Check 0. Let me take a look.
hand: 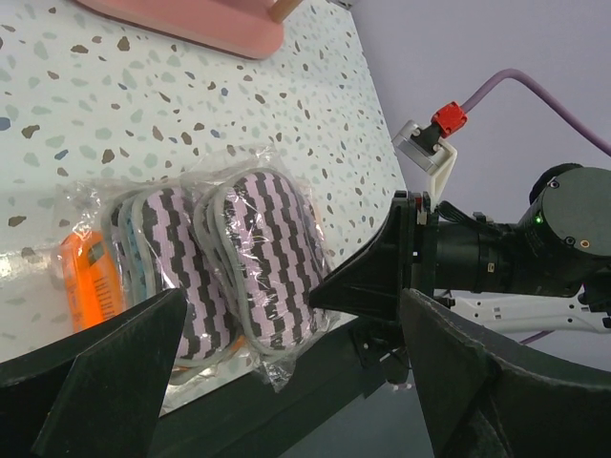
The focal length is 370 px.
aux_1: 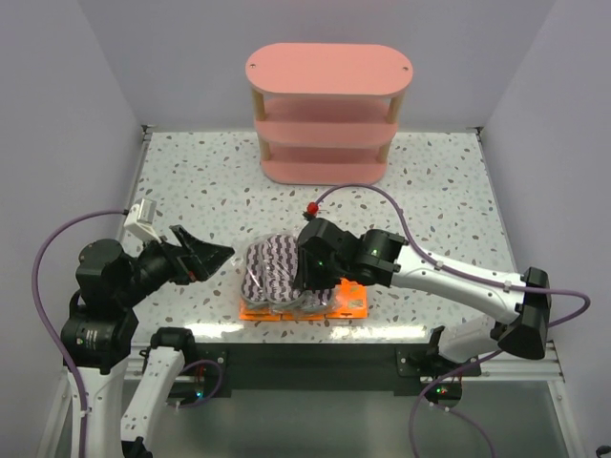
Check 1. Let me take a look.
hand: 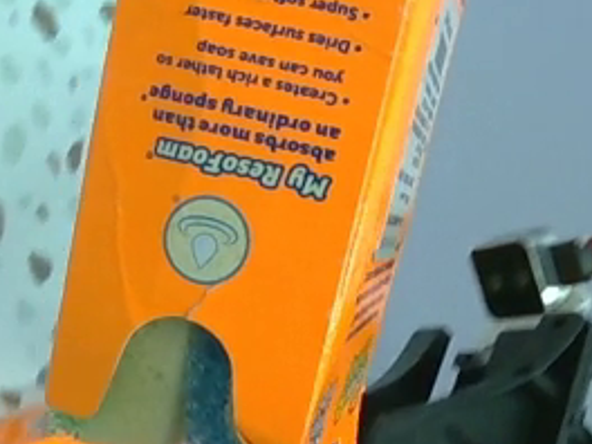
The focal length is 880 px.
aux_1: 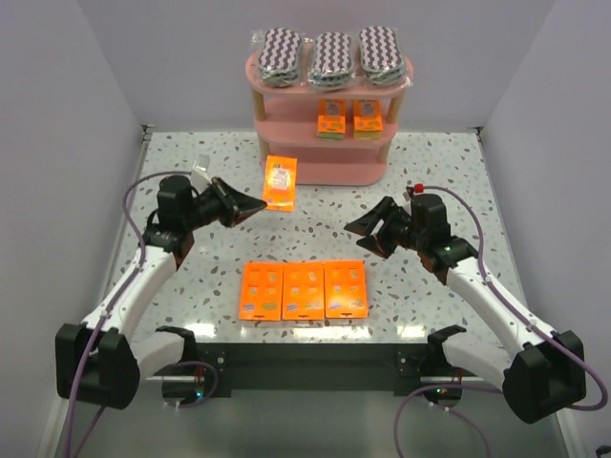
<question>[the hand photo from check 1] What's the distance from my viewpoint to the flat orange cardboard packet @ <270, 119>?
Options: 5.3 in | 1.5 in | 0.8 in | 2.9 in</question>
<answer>5.3 in</answer>
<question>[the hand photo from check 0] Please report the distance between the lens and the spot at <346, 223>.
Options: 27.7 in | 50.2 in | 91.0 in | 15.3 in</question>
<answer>27.7 in</answer>
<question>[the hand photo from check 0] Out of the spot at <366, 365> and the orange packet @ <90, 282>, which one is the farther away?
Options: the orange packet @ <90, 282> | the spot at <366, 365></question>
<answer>the spot at <366, 365></answer>
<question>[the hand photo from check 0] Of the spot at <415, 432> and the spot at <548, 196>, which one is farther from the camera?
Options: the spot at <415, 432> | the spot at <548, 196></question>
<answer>the spot at <415, 432></answer>
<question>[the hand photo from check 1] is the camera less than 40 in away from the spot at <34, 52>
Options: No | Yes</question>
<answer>Yes</answer>
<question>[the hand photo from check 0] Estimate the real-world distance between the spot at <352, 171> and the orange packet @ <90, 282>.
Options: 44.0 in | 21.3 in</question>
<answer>21.3 in</answer>
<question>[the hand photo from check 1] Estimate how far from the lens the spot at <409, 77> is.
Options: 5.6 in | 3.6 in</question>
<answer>5.6 in</answer>
